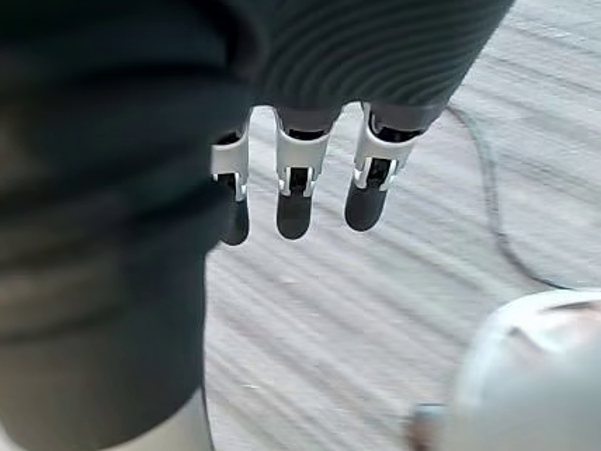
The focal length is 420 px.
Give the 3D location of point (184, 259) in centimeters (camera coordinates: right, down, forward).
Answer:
(-1.7, 0.5, 6.0)

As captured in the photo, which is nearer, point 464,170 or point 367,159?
point 367,159

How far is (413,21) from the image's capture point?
74mm

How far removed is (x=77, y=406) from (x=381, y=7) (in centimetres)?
7.5

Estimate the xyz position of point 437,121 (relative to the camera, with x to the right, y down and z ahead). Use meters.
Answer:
(0.195, -0.146, 0.647)

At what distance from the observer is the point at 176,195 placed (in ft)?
0.189

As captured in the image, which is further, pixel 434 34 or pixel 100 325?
pixel 434 34

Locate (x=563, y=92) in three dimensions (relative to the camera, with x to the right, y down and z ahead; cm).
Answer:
(34.8, -17.4, 61.7)

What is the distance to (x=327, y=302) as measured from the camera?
0.597m

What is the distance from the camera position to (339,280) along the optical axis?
604 mm

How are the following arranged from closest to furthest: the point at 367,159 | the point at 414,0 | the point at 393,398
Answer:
the point at 414,0 → the point at 367,159 → the point at 393,398

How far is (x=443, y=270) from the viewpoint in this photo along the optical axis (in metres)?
0.574

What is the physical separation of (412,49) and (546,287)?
1.797 feet

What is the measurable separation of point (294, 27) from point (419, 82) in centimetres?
3.2

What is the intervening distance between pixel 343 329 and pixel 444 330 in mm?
128

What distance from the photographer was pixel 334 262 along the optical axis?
2.014ft

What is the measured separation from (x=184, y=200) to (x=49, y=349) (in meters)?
0.027

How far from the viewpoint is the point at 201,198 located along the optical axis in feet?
0.200

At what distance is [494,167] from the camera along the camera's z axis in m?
0.604

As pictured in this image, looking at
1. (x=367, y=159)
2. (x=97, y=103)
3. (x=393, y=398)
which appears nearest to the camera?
(x=97, y=103)

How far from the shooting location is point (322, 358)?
57.3 centimetres

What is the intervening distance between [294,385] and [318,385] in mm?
34

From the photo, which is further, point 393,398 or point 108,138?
point 393,398
